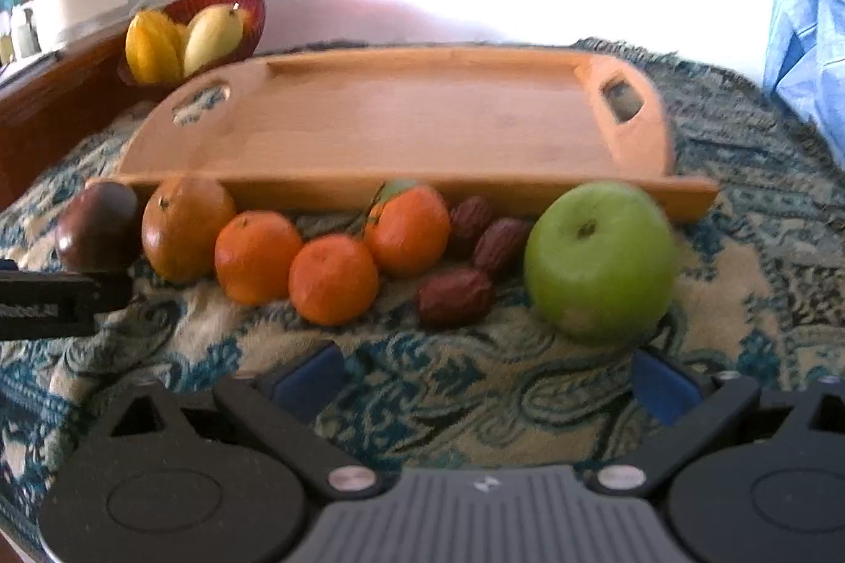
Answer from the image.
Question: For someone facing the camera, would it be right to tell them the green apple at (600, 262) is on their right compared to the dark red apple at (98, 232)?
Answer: no

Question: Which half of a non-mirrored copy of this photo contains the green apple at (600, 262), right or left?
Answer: right

